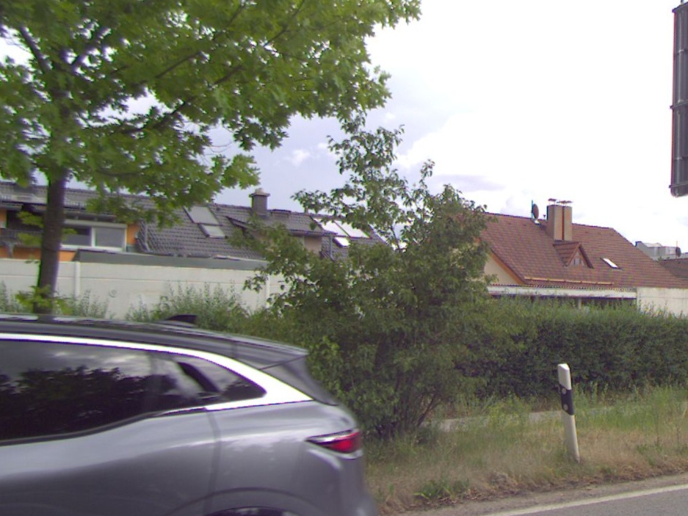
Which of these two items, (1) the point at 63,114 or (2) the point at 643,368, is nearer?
(1) the point at 63,114

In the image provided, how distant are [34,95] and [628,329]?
12673mm

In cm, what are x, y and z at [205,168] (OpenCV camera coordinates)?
(-138, -88, 801)

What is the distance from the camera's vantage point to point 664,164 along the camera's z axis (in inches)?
521

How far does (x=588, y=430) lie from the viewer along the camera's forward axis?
8973 millimetres

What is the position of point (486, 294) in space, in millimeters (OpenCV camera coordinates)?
(1839, 447, 9185)

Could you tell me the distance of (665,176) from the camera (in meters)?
13.3

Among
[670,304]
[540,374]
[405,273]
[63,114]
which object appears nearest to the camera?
[63,114]

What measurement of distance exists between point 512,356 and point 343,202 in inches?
317

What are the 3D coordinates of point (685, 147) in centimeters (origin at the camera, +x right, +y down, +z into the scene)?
(643, -206, 1290)

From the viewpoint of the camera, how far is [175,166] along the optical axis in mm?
6318

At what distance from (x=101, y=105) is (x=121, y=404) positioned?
4.69 m

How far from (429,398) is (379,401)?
0.69 ft

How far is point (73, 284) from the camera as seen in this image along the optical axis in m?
12.5

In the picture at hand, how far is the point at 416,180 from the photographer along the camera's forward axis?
325 inches

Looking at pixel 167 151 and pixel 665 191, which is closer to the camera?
pixel 167 151

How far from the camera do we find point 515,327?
8212 mm

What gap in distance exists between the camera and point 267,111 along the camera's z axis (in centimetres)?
666

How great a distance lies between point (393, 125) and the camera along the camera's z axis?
7.57m

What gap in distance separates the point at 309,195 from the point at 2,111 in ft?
9.21

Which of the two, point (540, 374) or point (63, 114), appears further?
point (540, 374)

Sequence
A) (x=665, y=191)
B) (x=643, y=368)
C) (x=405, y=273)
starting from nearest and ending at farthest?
(x=405, y=273) < (x=665, y=191) < (x=643, y=368)

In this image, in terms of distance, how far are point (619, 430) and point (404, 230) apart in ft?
12.6
